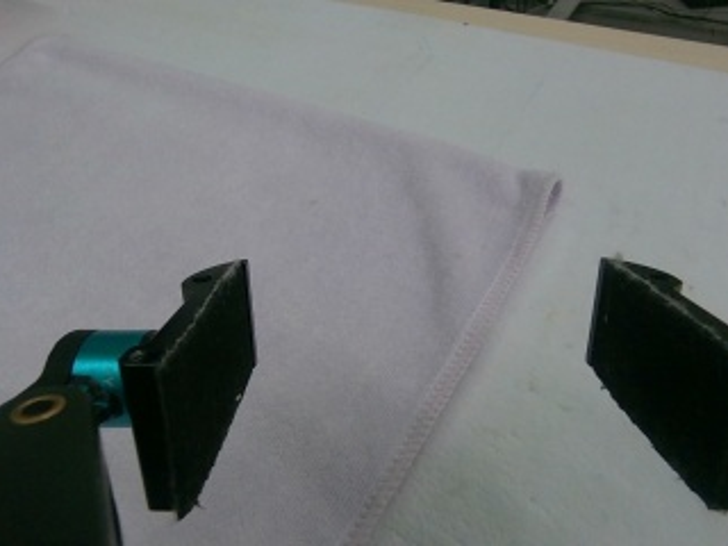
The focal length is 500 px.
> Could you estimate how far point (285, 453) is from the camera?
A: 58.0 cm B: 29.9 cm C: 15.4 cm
C
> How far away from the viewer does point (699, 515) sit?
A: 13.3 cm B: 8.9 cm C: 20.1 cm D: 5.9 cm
A
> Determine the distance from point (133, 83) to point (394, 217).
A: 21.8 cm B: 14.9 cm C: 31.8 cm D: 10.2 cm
A
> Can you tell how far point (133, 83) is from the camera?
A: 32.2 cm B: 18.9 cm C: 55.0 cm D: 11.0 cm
A
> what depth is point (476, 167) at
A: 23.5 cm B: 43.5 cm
A
